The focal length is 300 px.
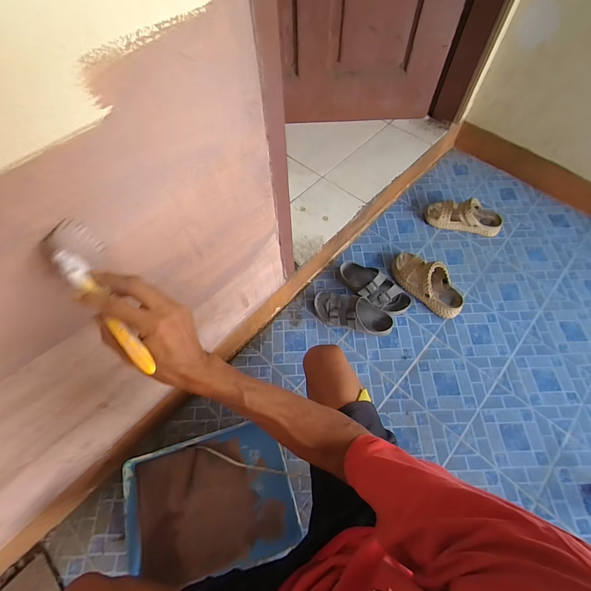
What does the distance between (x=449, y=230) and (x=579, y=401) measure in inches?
24.99

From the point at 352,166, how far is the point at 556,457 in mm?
1070

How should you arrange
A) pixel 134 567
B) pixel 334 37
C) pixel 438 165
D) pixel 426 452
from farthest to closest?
pixel 438 165 > pixel 334 37 > pixel 426 452 > pixel 134 567

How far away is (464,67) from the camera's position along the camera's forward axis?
1.060 metres

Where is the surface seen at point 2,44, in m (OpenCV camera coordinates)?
(-0.223, -0.191, 0.232)

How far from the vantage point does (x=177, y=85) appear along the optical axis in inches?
13.37

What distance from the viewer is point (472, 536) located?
21.6 centimetres

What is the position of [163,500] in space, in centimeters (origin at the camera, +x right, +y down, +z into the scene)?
(-31.6, 49.2, 73.1)

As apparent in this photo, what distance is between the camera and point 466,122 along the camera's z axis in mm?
1273

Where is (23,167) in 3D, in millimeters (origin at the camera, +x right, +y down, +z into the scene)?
(-253, -119, 283)

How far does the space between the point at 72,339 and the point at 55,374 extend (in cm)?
7.2

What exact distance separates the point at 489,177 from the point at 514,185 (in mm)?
98

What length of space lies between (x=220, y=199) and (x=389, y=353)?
0.659 metres

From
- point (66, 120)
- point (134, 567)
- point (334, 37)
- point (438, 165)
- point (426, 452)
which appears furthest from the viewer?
point (438, 165)

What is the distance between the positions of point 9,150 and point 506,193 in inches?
57.04

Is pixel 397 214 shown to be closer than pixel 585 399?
No

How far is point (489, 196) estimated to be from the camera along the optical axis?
1.195 m

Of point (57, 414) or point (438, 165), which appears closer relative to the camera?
point (57, 414)

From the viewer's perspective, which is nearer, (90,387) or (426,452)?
(90,387)

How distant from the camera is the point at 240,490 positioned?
0.732 metres

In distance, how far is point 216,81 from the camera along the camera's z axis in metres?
0.365

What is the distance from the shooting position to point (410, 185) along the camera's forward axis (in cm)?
121.9

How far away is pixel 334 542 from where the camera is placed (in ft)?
1.642
